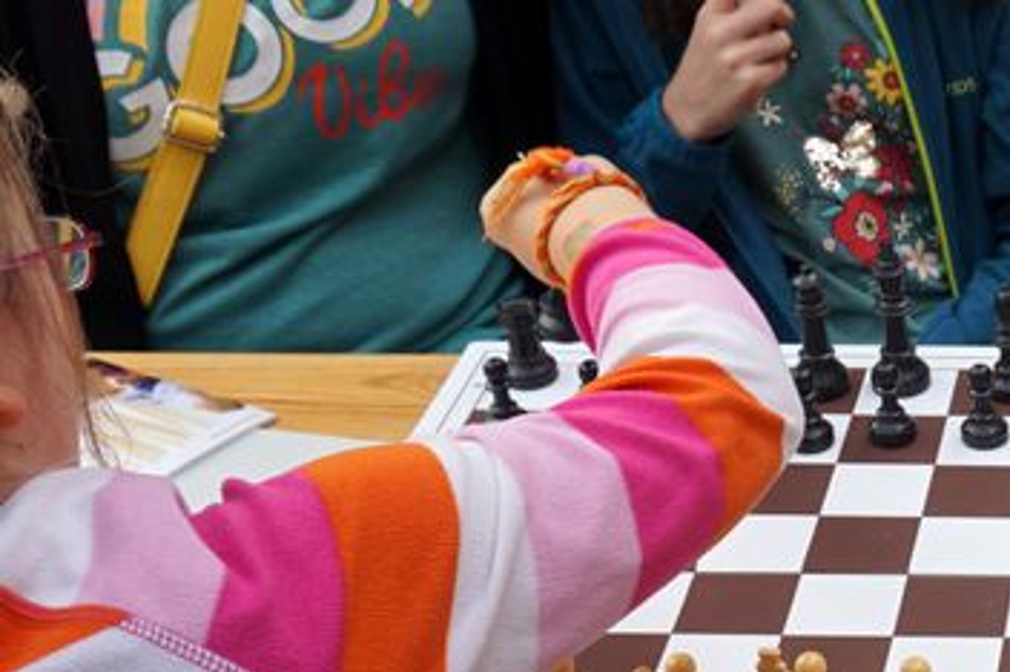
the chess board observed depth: 5.2 ft
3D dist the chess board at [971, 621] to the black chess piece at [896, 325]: 1.0 ft
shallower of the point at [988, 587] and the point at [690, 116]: the point at [988, 587]
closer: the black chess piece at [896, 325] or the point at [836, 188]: the black chess piece at [896, 325]
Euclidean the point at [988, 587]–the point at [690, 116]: 1.9 ft
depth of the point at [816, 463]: 5.7 ft
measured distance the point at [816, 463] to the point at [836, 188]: 1.5 ft
